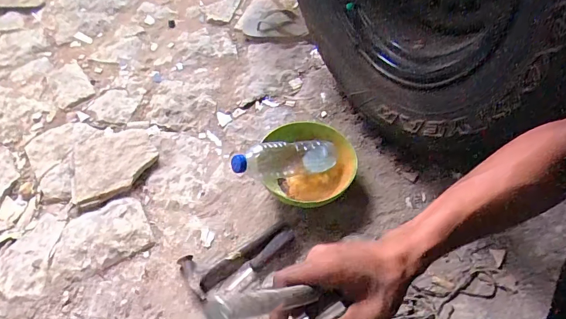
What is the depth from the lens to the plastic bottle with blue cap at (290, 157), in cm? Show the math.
Opposite edges: (230, 162), (337, 157)
Actual size across the view ≈ 20.2 cm
Apparent size = √((337 - 230)² + (162 - 157)²) = 107 px
Focal length ≈ 390 px
Depth = focal length × actual size / apparent size = 390 × 20.2 / 107 = 73.6 cm
